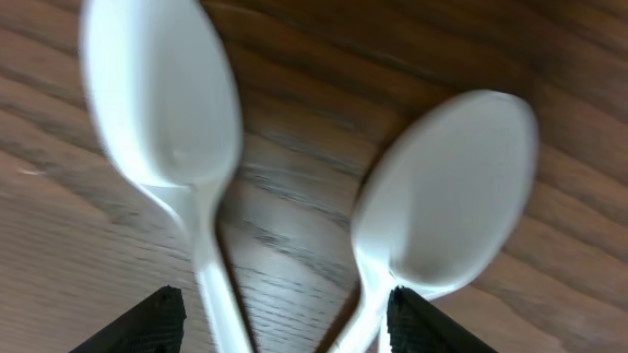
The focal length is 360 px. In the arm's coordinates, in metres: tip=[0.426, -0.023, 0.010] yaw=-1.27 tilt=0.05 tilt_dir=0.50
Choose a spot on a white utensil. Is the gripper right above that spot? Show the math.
White utensil: at (447, 189)
Spot straight below the gripper: (278, 263)
Gap right in the picture ≈ 0.046 m
Gap up in the picture ≈ 0.029 m
Picture right, in the arm's axes = (cos(yaw), sin(yaw)) = (cos(-1.27), sin(-1.27)) = (0.296, -0.955)
Picture up, in the arm's axes = (-sin(yaw), cos(yaw)) = (0.955, 0.296)
Move = gap right · picture right + gap up · picture up = 0.046 · (0.296, -0.955) + 0.029 · (0.955, 0.296) = (0.041, -0.035) m
Target = tip + move = (0.426, -0.023) + (0.041, -0.035) = (0.467, -0.058) m
Distance to move = √(0.041² + (-0.035)²) = 0.054 m
Lined up (within 0.02 m)? 0.054 ≥ 0.02, so no
